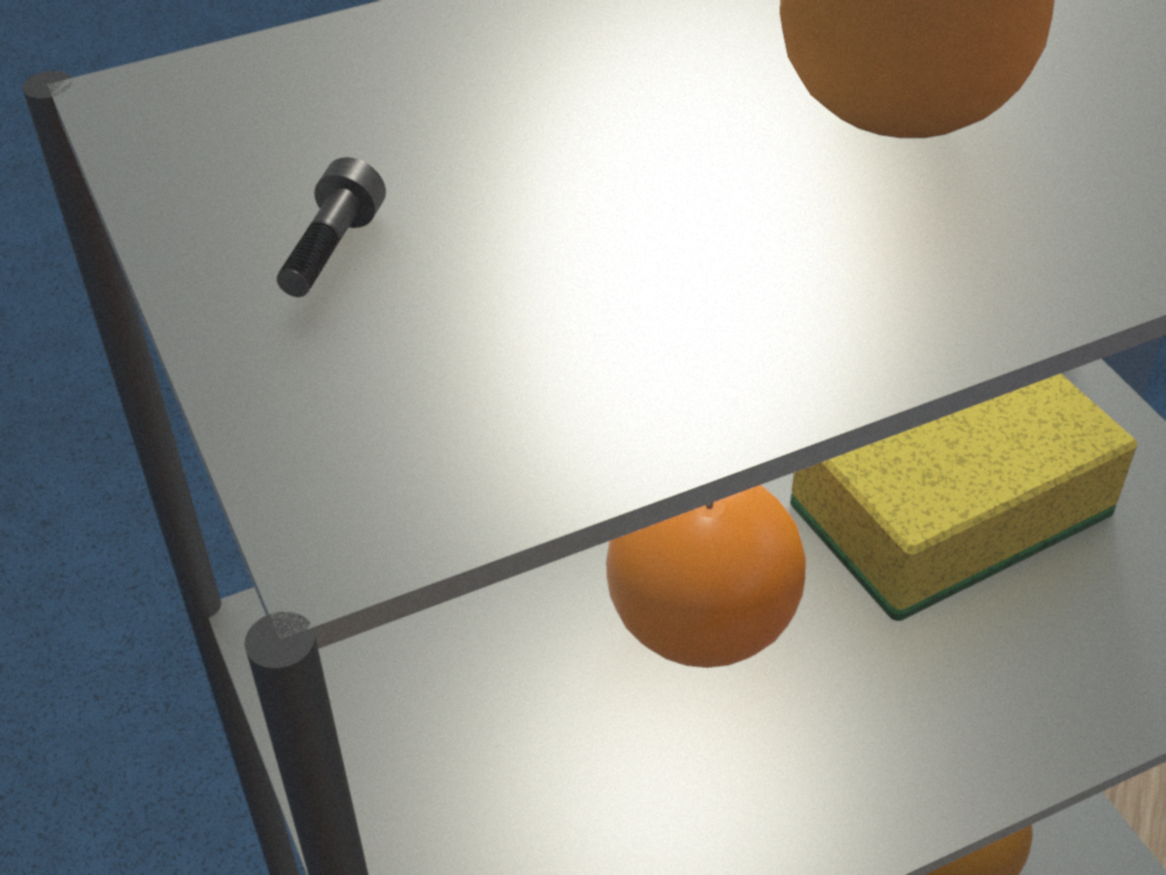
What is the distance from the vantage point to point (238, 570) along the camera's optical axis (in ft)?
7.608

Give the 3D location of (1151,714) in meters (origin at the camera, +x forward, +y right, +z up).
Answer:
(0.540, 0.194, -0.094)

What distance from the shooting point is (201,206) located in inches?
14.99

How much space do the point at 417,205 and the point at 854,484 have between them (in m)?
0.237

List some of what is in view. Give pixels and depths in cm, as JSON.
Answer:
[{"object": "bolt", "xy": [340, 210], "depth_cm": 36.1}]

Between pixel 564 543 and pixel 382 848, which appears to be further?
pixel 382 848

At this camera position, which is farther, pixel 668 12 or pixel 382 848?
pixel 382 848

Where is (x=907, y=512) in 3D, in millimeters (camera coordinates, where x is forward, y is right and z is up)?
(550, 113, -26)

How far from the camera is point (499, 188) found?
38.4 centimetres

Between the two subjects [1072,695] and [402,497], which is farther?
[1072,695]

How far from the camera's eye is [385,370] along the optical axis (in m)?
0.340

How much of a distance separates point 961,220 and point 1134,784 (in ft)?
2.522

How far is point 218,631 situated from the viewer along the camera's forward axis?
22.42 inches

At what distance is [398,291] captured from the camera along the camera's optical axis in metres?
0.358

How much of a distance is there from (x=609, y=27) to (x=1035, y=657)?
272mm

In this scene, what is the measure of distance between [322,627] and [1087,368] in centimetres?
45.1

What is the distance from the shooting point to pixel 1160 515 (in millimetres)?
601

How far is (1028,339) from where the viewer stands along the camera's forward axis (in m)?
0.344
